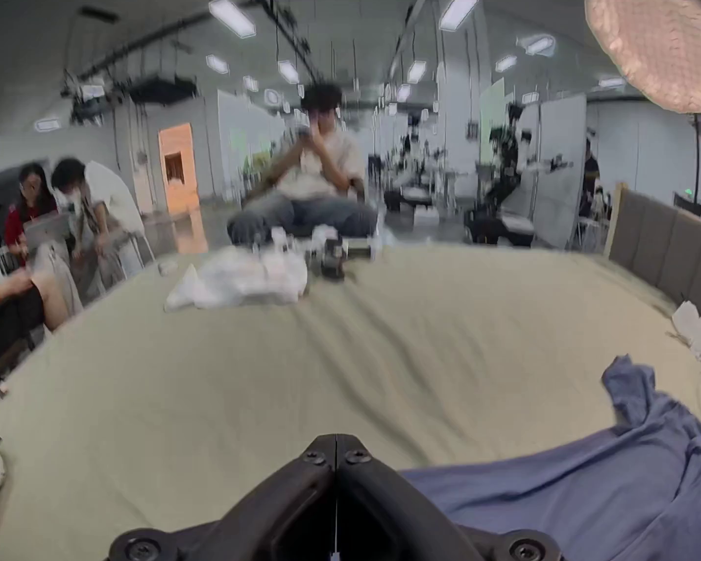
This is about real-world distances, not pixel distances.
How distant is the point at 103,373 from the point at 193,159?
725.7 cm

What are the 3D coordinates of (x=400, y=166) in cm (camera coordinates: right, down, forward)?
(76.9, -173.3, 399.1)

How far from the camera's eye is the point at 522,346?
0.41 m

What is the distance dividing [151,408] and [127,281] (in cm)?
66.9

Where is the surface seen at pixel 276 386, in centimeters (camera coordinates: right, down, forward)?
(-9.5, 13.6, 33.2)

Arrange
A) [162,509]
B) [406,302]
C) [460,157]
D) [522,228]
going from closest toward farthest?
[162,509] < [406,302] < [522,228] < [460,157]

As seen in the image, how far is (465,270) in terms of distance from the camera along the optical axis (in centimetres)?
72.0

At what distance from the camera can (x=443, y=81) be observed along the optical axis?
182.08 inches

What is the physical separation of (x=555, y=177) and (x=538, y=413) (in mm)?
3349

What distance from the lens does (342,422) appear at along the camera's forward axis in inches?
11.06

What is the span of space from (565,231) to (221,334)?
3264mm

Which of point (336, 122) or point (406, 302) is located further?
point (336, 122)

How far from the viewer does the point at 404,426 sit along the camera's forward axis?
0.27 metres

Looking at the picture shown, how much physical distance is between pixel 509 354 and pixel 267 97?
8052 mm

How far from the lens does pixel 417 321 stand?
1.573 ft

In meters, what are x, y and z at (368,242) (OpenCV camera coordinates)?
(0.054, -0.115, 0.828)

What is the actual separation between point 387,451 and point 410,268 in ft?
1.74

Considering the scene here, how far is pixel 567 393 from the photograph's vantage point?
0.30 m

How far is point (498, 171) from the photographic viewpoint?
240.4 cm

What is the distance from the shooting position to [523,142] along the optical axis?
2044mm

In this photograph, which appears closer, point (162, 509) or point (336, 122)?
point (162, 509)

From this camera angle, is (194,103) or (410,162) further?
(194,103)

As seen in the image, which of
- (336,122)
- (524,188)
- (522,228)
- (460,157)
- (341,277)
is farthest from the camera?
(460,157)
